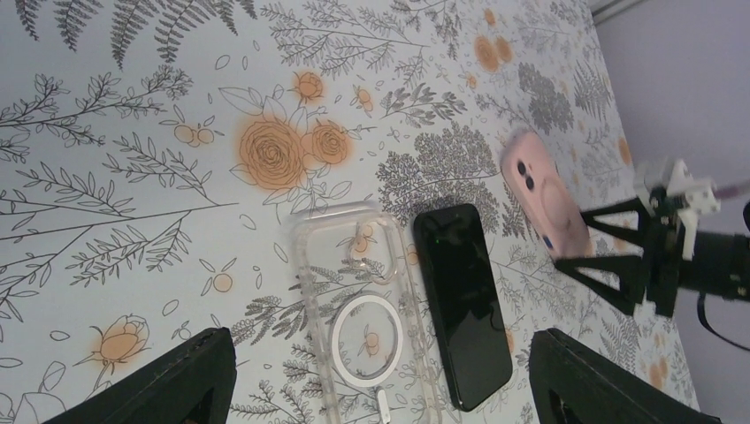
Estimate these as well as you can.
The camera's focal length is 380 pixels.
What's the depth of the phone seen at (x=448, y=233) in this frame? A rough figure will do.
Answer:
That's 29 centimeters.
